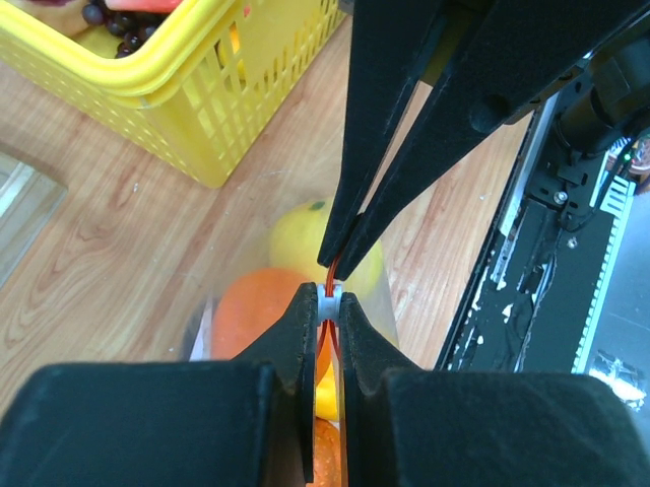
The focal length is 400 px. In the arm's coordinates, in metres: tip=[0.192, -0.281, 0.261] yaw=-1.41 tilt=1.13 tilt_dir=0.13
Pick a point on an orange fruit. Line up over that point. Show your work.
Orange fruit: pixel (254, 303)
Going straight down, the gripper lands at: (318, 330)
Offset right in the picture ≈ -0.039 m
Offset up in the picture ≈ 0.004 m
Picture right, in the arm's axes = (cos(yaw), sin(yaw)) = (cos(-1.41), sin(-1.41)) = (0.160, -0.987)
Picture up, in the arm's axes = (-sin(yaw), cos(yaw)) = (0.987, 0.160)
Move = offset right × picture right + offset up × picture up = -0.039 × (0.160, -0.987) + 0.004 × (0.987, 0.160) = (-0.002, 0.039) m
New position = tip + move = (0.192, -0.281) + (-0.002, 0.039) = (0.190, -0.242) m
Distance to move = √((-0.002)² + 0.039²) = 0.039 m
Lined up to begin with (within 0.02 m)? 0.039 ≥ 0.02, so no
